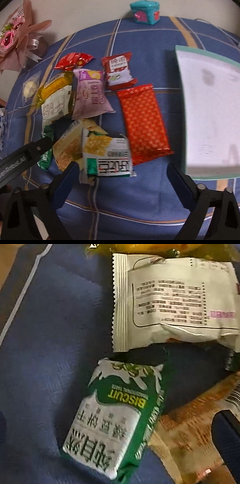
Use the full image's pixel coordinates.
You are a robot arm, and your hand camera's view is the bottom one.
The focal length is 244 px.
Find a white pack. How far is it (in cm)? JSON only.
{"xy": [177, 305], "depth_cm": 13.1}
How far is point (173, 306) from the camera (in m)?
0.13
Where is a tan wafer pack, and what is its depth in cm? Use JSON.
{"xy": [196, 440], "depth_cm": 11.5}
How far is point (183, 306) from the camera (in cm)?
13.1
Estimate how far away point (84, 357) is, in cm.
15.7
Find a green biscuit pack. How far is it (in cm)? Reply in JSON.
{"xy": [116, 419], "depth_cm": 11.7}
